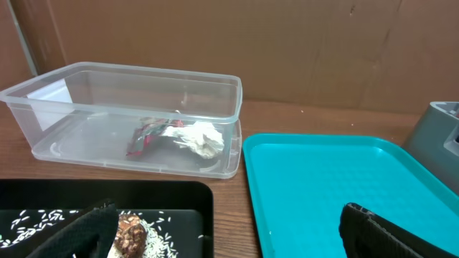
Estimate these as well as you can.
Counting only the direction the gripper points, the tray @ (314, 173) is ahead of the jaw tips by 23.4 cm.
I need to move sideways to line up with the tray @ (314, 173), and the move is 13.5 cm right.
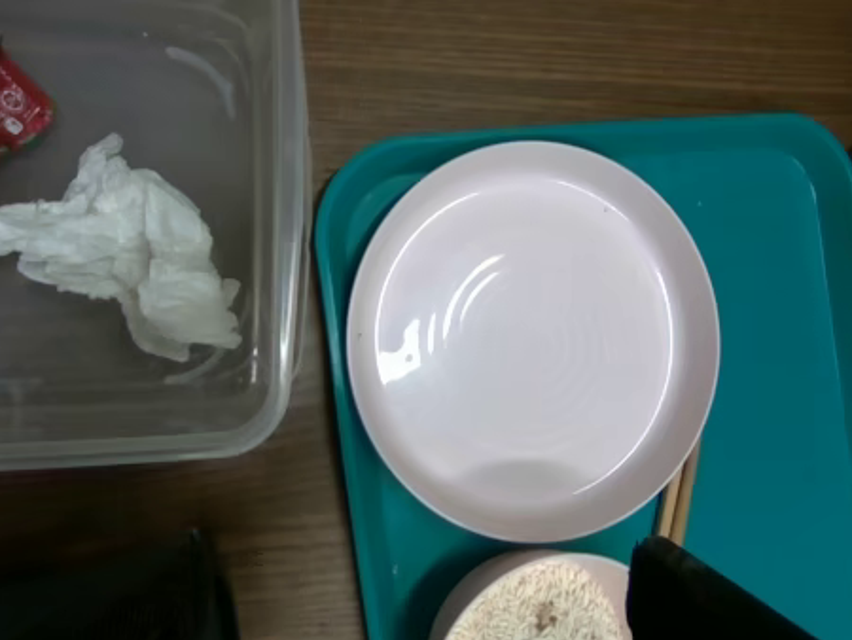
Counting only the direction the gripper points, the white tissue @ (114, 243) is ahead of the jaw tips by 14.8 cm.
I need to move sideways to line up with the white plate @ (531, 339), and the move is 5.3 cm right.
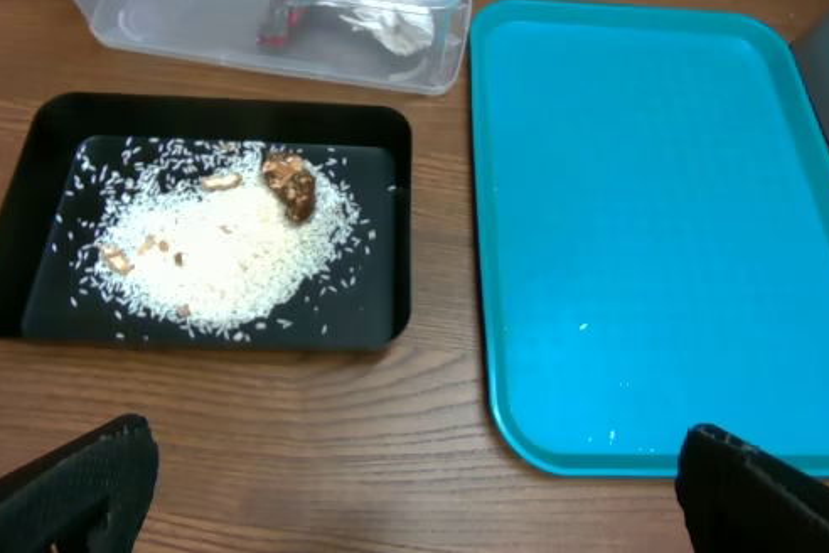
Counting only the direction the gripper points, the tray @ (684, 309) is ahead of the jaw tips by 27.3 cm.
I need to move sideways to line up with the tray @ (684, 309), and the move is 19.6 cm right.
